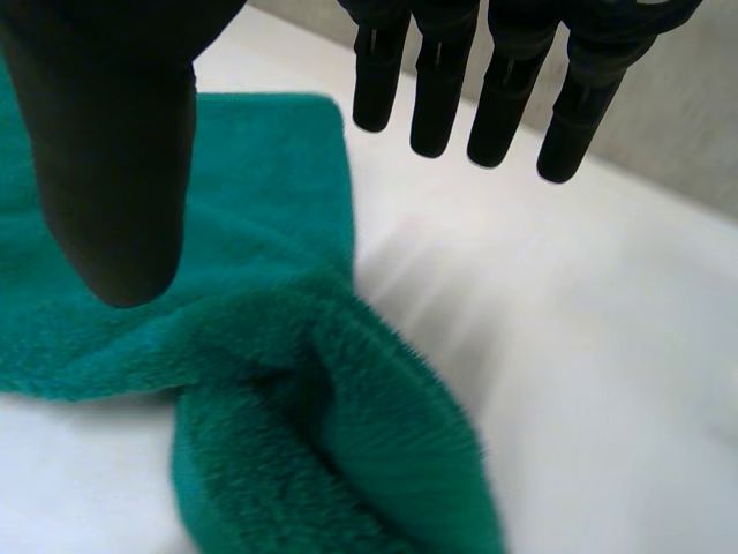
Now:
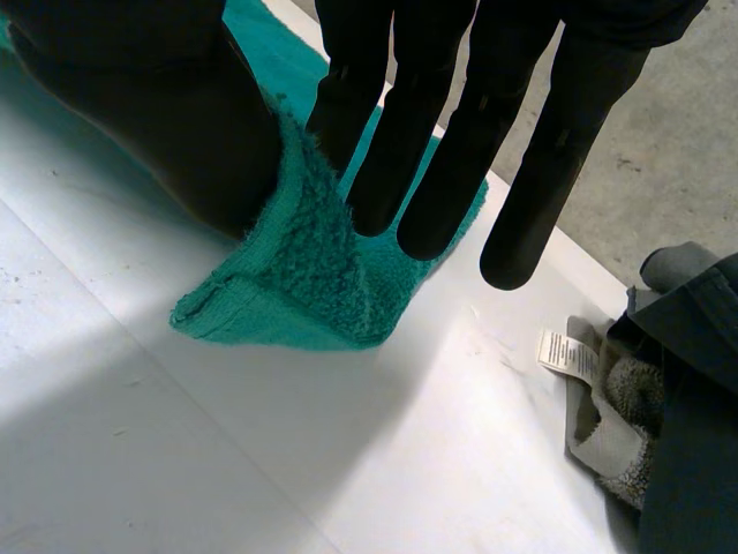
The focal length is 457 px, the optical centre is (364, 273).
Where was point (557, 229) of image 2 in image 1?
[686, 203]
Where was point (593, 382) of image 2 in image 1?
out of view
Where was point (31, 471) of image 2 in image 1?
out of view
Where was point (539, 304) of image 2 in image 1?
[712, 329]
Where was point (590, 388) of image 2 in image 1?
out of view
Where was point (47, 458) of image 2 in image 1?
out of view
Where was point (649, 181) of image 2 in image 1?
out of view
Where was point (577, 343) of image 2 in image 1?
out of view
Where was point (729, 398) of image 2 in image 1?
out of view
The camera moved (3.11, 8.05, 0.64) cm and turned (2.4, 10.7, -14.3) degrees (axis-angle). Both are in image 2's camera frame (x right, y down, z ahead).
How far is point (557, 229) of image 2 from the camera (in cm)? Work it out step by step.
In image 1: (686, 203)
Lens distortion: small
Without the rotation = (686, 203) rotated by (-2.4, -10.7, 14.3) degrees = (576, 292)
Disparity in y = 292 - 229 = 63 px
Pixels from centre = 292 - 273 = 19 px
Depth = (focal length × move down - pixels from centre × move ahead) / disparity = (457 × 8.05 - 19 × 0.64) / 63 = (3678.85 - 12.16) / 63 = 3666.69 / 63 = 58.2 cm
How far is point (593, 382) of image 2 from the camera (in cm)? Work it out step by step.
In image 1: out of view, so can't triangulate
Depth by eye ≈ 27.3 cm
